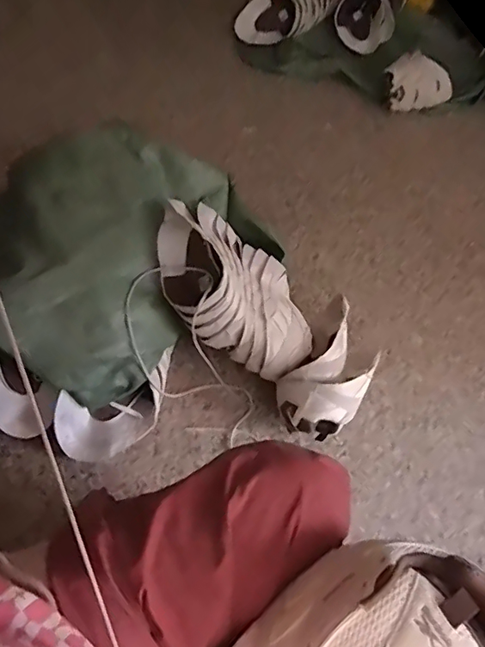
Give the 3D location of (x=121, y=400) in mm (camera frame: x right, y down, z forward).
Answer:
(-201, 128, 837)

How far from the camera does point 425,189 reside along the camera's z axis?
4.128ft

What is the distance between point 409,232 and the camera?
1190mm

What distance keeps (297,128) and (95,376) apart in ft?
3.085

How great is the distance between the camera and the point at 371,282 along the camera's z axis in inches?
43.58

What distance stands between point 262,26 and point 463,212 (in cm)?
87.6

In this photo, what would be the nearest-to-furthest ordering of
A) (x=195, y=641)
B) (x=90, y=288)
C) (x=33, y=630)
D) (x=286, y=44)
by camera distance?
(x=33, y=630), (x=195, y=641), (x=90, y=288), (x=286, y=44)

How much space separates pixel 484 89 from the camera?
4.937ft

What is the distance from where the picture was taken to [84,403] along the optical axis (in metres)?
0.817

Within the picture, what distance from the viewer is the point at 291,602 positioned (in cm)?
38.0

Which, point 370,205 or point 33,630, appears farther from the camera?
point 370,205

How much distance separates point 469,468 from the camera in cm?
88.0

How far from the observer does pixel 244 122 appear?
1.380 meters

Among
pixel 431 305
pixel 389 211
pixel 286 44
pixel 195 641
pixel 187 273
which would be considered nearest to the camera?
pixel 195 641

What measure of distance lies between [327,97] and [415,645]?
1.425 metres

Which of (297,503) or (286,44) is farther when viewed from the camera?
(286,44)

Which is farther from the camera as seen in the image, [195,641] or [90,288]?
[90,288]

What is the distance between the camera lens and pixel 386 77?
4.580 feet

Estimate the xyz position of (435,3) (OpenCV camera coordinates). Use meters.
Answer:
(0.619, -1.025, 1.612)

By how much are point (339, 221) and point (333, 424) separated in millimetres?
545

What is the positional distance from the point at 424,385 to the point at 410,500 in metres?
0.233

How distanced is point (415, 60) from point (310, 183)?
50.8 centimetres

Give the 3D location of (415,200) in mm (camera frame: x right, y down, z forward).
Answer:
(428, -305, 1242)
